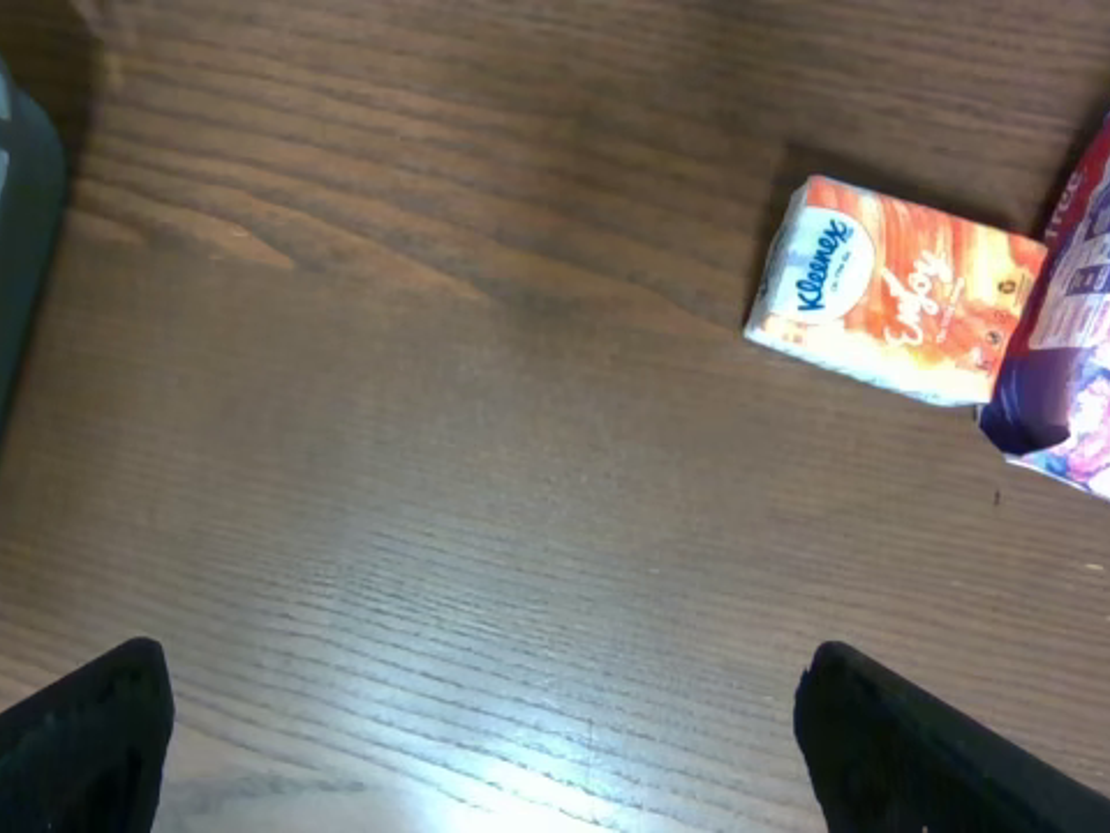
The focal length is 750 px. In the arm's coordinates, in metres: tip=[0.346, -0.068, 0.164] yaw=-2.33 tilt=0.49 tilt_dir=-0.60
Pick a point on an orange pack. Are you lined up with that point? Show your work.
Orange pack: pixel (893, 297)
Going straight down, the gripper lands at: (514, 525)
Error right in the image ≈ 0.116 m
Error up in the image ≈ 0.077 m
Image right, in the arm's axes = (cos(yaw), sin(yaw)) = (cos(-2.33), sin(-2.33)) = (-0.688, -0.725)
Image up, in the arm's axes = (-sin(yaw), cos(yaw)) = (0.725, -0.688)
Move = error right × image right + error up × image up = 0.116 × (-0.688, -0.725) + 0.077 × (0.725, -0.688) = (-0.024, -0.137) m
Goal = tip + move = (0.346, -0.068) + (-0.024, -0.137) = (0.322, -0.205) m
Length of the move = √((-0.024)² + (-0.137)²) = 0.139 m
Lined up (within 0.02 m)? 0.139 ≥ 0.02, so no
